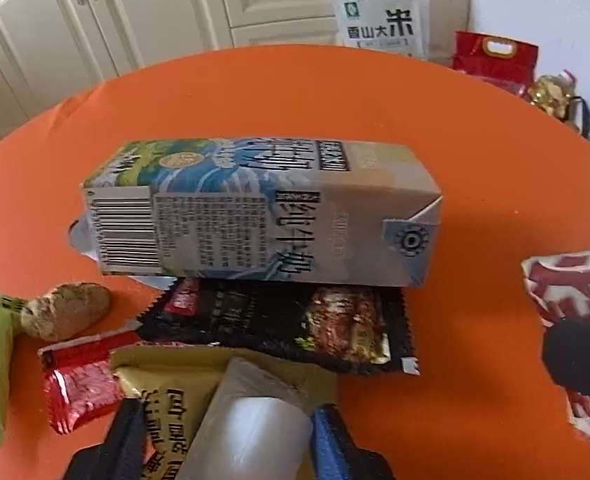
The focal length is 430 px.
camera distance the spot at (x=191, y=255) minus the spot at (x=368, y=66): -0.136 m
